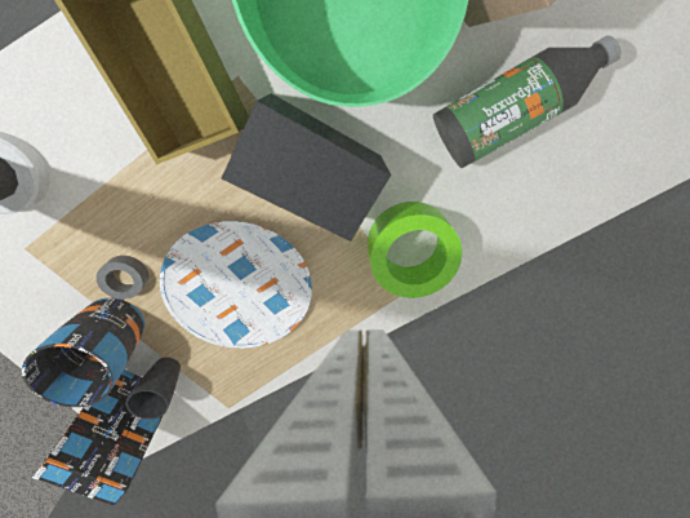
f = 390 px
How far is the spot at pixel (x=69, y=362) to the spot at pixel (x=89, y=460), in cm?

12

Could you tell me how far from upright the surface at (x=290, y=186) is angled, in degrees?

90

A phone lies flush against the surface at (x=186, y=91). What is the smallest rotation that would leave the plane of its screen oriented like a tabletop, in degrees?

0

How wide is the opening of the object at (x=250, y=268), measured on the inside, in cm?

18

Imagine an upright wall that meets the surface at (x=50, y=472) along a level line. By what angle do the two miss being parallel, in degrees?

90

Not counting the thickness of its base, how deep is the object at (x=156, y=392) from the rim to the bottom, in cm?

6

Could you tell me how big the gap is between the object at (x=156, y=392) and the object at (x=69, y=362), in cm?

3

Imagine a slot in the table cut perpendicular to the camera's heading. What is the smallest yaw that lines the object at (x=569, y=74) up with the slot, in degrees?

31

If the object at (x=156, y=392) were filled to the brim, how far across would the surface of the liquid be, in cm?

5

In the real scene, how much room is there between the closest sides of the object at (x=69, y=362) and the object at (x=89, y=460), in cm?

3

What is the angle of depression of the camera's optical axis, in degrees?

62

